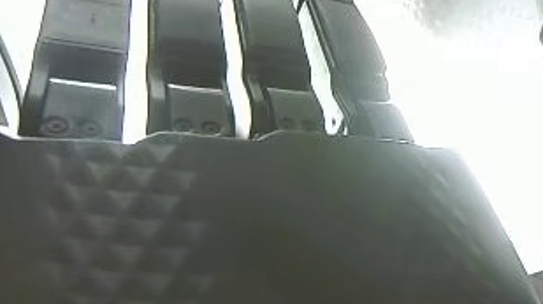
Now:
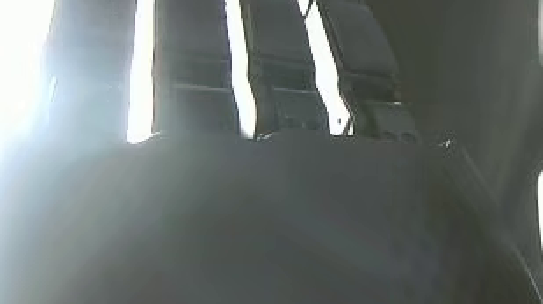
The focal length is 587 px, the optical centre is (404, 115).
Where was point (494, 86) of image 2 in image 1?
out of view
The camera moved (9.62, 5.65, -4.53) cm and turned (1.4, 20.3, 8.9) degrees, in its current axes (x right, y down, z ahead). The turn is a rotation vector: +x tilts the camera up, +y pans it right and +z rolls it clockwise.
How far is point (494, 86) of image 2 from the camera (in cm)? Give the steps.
In image 1: out of view, so can't triangulate
Depth by eye ≈ 102.3 cm
